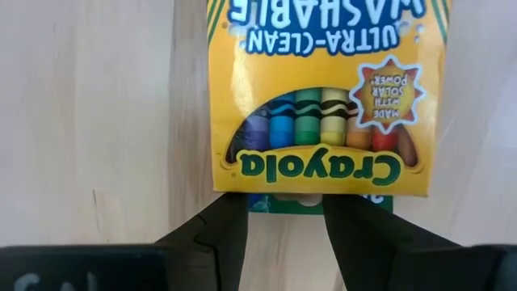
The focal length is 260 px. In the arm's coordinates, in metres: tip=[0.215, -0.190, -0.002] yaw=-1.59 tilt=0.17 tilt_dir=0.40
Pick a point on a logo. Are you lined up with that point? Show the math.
Logo: pixel (321, 166)
Going straight down, the gripper lands at: (285, 193)
Gap right in the image ≈ 0.010 m
Gap up in the image ≈ 0.018 m
Image right, in the arm's axes = (cos(yaw), sin(yaw)) = (cos(-1.59), sin(-1.59)) = (-0.019, -1.000)
Image up, in the arm's axes = (-sin(yaw), cos(yaw)) = (1.000, -0.019)
Move = gap right · image right + gap up · image up = 0.010 · (-0.019, -1.000) + 0.018 · (1.000, -0.019) = (0.018, -0.010) m
New position = tip + move = (0.215, -0.190) + (0.018, -0.010) = (0.233, -0.200) m
Length of the move = √(0.018² + (-0.010)²) = 0.021 m
Lined up (within 0.02 m)? 0.021 ≥ 0.02, so no
